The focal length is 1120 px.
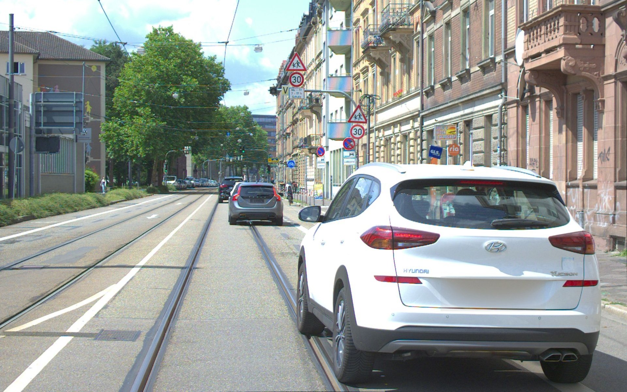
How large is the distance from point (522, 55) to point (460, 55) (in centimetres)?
930

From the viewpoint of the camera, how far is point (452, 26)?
39.2 m

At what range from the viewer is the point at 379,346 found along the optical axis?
7233 mm

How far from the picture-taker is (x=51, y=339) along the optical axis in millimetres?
10303

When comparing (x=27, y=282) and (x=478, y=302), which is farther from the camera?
(x=27, y=282)

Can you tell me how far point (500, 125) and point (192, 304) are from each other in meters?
20.8

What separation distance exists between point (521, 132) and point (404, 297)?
76.0 ft

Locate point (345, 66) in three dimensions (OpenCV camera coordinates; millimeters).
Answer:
(2383, -8677, 78002)

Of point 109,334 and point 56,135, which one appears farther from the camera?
point 56,135

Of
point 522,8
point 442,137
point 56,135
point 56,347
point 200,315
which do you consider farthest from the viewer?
point 56,135

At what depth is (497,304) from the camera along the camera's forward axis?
7280 millimetres

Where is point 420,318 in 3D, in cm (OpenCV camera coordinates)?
(70, 81, 720)

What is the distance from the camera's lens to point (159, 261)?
66.1 ft

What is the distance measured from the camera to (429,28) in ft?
146

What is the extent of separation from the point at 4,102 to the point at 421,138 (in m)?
34.7

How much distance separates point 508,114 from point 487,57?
3.86 meters

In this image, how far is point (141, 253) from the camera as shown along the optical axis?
71.0 feet

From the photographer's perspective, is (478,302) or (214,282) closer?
(478,302)

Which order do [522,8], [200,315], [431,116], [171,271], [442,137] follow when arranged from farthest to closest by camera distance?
[431,116] > [442,137] > [522,8] > [171,271] > [200,315]

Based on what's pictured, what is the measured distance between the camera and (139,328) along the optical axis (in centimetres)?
1124

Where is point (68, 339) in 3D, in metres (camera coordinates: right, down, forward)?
(-2.26, 1.36, 10.39)

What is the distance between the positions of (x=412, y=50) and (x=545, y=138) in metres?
20.6

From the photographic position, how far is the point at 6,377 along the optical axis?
27.5ft
